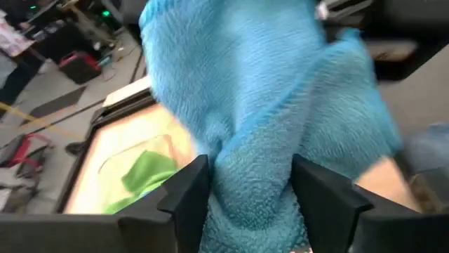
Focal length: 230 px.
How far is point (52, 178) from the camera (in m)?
2.437
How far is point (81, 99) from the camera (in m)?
3.479
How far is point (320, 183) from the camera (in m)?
0.074
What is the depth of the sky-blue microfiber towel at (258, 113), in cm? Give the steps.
Physical size ~ 8.5 cm
Endpoints: (191, 134), (375, 78)
Apparent size = sqrt((375 - 191)**2 + (134 - 78)**2) = 192 px
Depth = focal length * physical size / apparent size = 230 * 8.5 / 192 = 10.2 cm
